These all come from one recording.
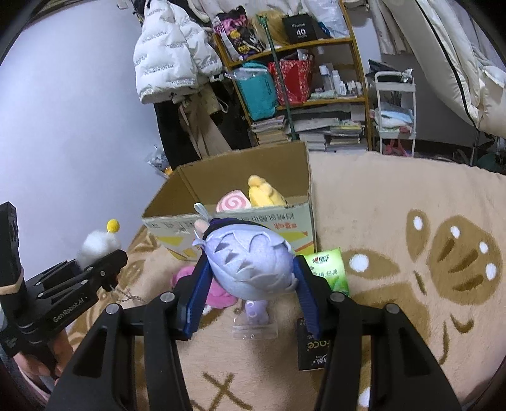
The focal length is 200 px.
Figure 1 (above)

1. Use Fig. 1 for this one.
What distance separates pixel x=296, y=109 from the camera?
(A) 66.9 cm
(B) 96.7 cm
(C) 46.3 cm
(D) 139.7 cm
B
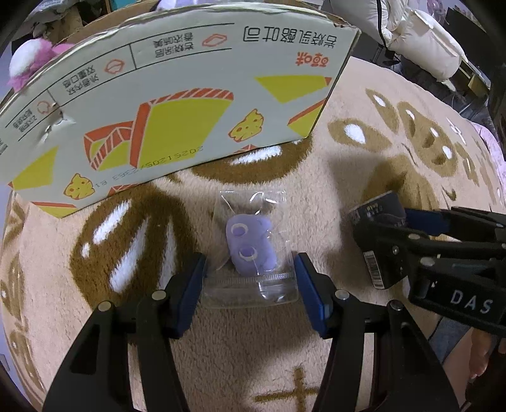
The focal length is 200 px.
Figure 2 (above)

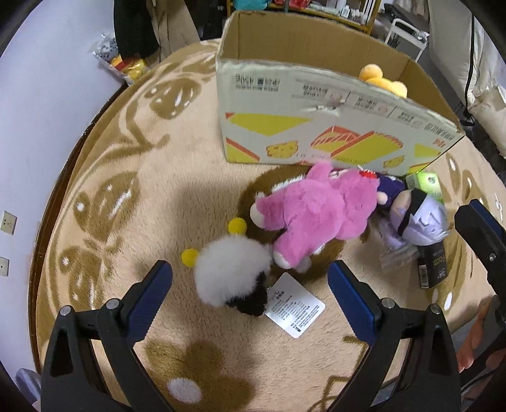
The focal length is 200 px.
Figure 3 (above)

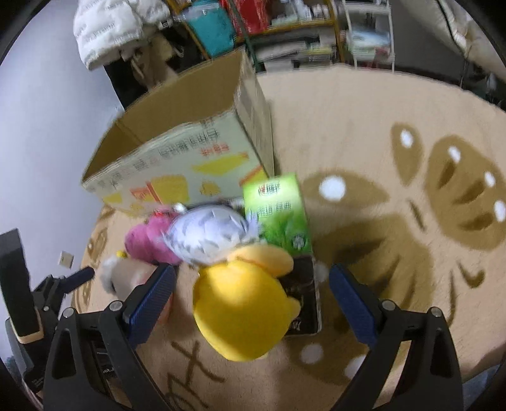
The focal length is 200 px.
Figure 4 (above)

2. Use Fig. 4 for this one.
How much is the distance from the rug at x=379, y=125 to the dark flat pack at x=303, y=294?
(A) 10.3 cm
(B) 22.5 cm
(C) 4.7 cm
B
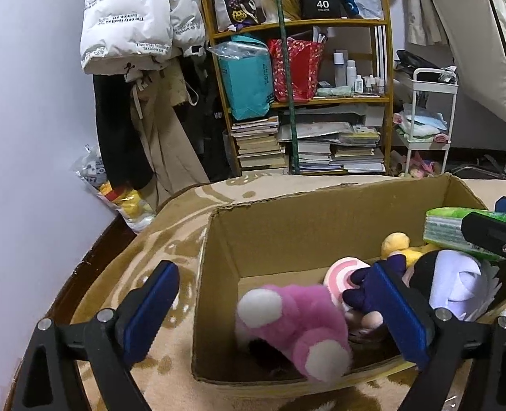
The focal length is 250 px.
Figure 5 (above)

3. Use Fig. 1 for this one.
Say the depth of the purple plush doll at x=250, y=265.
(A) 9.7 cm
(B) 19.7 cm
A
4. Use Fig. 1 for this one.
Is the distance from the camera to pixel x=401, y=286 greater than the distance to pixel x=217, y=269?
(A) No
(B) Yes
B
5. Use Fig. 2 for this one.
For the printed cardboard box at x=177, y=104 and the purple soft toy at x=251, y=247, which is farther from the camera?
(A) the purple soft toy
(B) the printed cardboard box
A
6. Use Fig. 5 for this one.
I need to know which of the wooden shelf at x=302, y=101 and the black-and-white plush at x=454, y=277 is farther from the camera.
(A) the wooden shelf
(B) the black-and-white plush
A
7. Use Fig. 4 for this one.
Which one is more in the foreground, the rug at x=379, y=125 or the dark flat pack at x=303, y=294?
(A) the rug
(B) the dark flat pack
B
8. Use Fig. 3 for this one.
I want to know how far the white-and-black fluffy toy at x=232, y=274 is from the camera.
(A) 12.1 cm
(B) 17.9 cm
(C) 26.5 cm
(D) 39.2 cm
A
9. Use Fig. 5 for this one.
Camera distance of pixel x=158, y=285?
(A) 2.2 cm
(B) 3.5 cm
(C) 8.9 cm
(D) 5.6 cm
C
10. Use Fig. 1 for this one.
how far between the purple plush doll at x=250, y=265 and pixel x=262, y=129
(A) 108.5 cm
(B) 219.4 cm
A
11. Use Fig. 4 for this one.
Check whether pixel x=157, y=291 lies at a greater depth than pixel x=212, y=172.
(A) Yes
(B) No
B
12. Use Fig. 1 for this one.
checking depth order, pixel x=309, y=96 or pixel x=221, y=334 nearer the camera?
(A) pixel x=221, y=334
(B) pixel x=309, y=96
A
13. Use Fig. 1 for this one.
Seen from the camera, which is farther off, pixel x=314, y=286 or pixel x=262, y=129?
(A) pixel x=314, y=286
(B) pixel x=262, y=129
B
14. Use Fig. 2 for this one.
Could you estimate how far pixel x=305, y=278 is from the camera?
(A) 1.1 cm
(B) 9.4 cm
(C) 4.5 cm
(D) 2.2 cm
B
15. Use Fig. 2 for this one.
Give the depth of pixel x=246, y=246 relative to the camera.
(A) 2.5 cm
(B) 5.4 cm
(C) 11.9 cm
C
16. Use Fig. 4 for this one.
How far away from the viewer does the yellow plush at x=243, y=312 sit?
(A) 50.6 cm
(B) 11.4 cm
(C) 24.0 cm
B
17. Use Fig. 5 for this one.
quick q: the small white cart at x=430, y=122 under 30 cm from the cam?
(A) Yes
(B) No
B
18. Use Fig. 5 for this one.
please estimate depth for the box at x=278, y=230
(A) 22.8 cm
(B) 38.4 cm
A
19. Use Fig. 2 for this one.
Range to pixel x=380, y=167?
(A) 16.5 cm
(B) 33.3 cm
A
